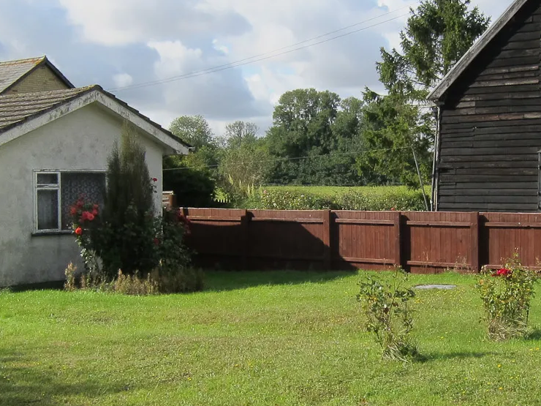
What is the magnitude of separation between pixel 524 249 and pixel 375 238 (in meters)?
3.68

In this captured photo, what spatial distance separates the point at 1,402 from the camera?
8930mm

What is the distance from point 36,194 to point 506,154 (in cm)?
1245

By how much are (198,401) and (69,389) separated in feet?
5.24

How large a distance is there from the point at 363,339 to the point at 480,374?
2920 mm

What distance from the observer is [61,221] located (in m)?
19.4

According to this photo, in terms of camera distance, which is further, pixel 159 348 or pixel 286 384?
pixel 159 348

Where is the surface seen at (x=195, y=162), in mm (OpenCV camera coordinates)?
(-3670, -2017, 43751)

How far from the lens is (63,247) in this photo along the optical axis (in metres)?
19.3

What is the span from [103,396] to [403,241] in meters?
12.7

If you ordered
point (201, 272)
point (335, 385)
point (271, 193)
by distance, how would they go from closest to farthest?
point (335, 385) → point (201, 272) → point (271, 193)

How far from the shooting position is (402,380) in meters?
8.82

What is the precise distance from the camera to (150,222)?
735 inches

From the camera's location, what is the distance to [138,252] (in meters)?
18.4

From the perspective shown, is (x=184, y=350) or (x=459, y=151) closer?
(x=184, y=350)

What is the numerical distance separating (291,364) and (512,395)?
2801 mm

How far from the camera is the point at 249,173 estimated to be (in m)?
57.5

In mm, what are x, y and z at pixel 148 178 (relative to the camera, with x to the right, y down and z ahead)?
(-2626, -535, 19282)

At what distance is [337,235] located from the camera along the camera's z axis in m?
21.6

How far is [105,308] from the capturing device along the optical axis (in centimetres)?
1576

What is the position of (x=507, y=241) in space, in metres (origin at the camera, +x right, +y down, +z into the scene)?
(5.34, 0.86, 19.30)

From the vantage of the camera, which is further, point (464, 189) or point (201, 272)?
point (464, 189)

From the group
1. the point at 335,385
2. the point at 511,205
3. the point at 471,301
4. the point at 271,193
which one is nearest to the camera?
the point at 335,385
